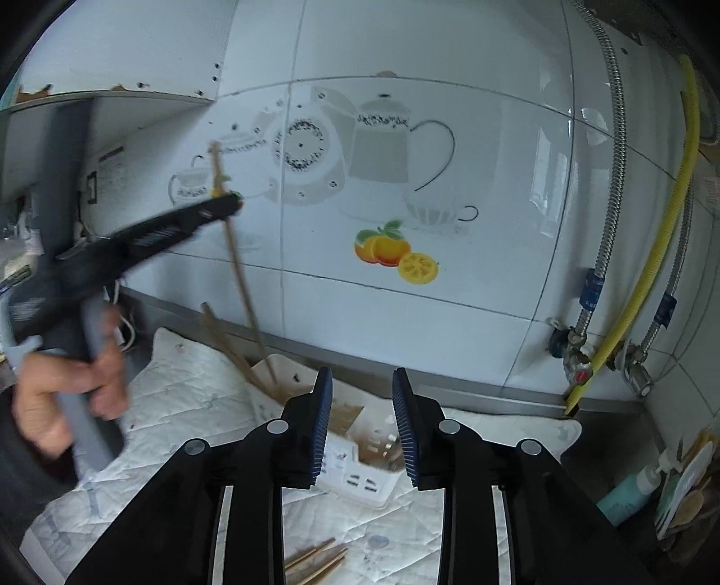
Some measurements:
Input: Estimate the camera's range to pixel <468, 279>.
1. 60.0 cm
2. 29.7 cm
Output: 2. 29.7 cm
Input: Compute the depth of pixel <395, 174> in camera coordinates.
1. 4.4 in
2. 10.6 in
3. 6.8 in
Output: 2. 10.6 in
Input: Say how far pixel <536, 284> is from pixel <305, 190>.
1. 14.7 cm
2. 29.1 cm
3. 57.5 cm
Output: 2. 29.1 cm
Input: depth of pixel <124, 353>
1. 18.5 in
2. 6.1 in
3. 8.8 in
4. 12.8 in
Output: 1. 18.5 in
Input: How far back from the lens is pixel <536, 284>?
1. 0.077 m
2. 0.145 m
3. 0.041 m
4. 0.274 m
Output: 4. 0.274 m
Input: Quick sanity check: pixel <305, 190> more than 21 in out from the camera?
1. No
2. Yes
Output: 1. No
